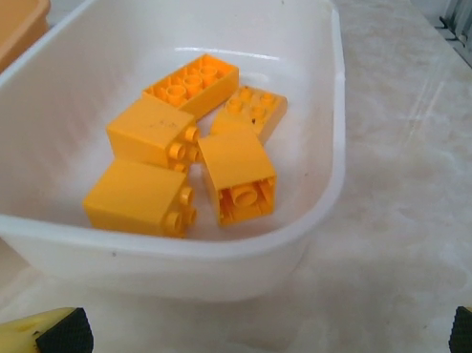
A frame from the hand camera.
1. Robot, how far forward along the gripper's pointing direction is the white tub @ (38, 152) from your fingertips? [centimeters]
About 12 centimeters along the axis.
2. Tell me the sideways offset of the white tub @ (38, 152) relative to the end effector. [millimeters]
My estimate is 124 millimeters to the left.
